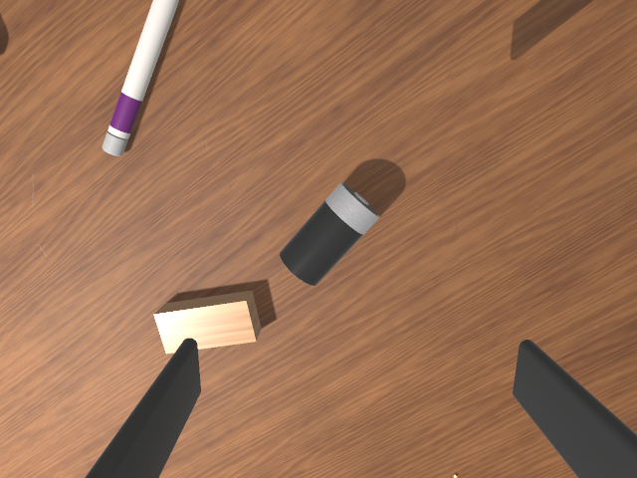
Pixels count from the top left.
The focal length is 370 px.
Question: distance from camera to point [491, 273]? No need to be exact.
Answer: about 0.26 m

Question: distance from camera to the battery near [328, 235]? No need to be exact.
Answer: about 0.22 m

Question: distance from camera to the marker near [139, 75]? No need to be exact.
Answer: about 0.23 m

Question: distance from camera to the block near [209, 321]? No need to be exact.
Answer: about 0.26 m

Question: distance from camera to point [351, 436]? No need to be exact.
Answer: about 0.30 m

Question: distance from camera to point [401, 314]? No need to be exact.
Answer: about 0.27 m

